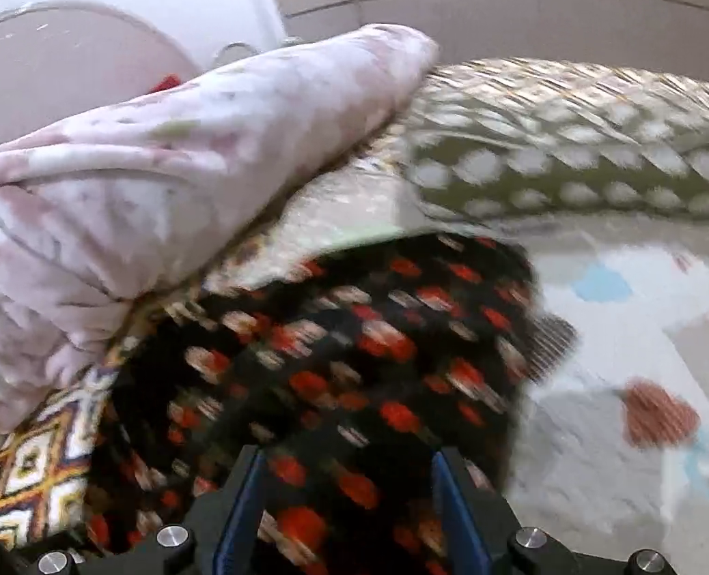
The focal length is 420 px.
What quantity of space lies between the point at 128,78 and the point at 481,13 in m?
1.42

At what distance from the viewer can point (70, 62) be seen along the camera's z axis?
920 millimetres

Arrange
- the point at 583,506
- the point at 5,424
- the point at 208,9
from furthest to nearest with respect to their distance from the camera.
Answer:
the point at 208,9
the point at 5,424
the point at 583,506

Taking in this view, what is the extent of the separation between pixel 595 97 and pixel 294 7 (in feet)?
5.52

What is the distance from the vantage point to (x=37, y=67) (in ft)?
2.72

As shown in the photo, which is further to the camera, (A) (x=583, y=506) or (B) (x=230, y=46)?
(B) (x=230, y=46)

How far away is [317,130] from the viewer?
22.31 inches

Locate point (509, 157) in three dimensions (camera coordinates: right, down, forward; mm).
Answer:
(151, -132, 381)

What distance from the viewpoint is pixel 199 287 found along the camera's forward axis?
45.5 centimetres

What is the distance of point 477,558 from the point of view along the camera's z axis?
2.82 inches

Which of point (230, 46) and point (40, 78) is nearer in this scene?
point (40, 78)

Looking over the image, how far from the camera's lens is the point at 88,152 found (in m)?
0.34

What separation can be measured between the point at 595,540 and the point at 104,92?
148.5 centimetres

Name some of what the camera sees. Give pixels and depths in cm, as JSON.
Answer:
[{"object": "olive polka-dot pillow", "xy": [572, 169], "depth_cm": 36.9}, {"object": "pink floral quilt", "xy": [33, 258], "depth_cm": 32.4}]

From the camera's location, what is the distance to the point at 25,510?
0.25 m

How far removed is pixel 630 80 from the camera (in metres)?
0.84

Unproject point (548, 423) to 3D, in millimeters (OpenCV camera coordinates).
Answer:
(129, 86, 244)

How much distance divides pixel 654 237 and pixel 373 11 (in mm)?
1837
